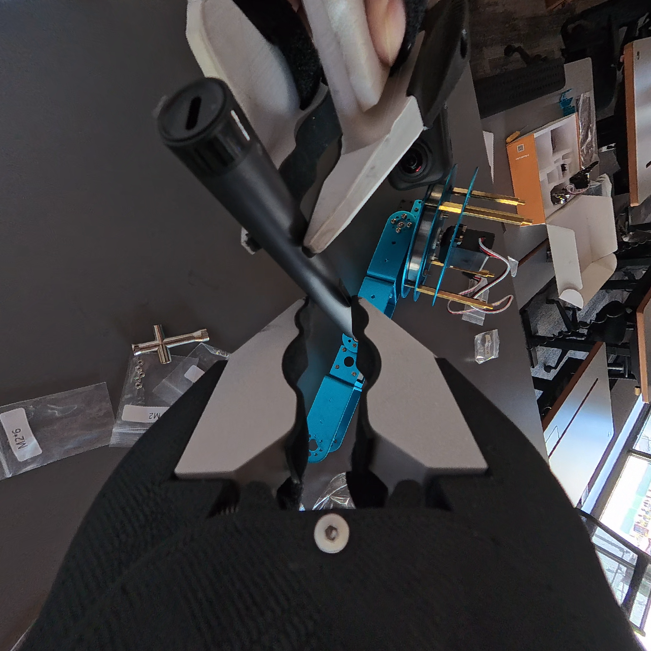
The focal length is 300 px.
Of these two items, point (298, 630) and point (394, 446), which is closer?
point (298, 630)

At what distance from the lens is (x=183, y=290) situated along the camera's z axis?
0.214m

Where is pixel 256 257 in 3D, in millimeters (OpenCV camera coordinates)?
(-53, -54, 237)

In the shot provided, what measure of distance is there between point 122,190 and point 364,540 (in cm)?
22.9

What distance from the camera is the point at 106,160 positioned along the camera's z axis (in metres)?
0.187

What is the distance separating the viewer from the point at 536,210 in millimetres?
996

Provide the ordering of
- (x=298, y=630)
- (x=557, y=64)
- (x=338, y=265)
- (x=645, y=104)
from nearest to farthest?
(x=298, y=630) < (x=338, y=265) < (x=557, y=64) < (x=645, y=104)

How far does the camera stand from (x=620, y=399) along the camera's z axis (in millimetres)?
3375

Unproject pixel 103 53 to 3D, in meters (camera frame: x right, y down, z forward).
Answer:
(-0.130, -0.160, 0.181)

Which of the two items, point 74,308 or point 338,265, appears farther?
point 338,265

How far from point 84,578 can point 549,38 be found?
3743mm

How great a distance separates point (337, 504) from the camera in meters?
0.293

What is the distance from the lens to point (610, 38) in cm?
157.7

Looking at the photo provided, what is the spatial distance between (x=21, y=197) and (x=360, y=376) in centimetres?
23.6

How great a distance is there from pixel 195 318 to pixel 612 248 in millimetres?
1576

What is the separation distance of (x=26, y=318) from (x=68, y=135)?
107 millimetres

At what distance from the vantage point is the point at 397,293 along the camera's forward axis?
0.270 m

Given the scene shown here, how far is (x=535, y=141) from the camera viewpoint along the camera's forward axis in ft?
3.209

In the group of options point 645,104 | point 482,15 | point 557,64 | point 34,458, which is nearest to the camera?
point 34,458

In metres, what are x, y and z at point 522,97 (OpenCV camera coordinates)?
(0.661, -0.762, 0.970)

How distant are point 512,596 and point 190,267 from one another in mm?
226

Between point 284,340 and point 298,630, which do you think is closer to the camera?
point 298,630

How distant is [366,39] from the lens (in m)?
0.086
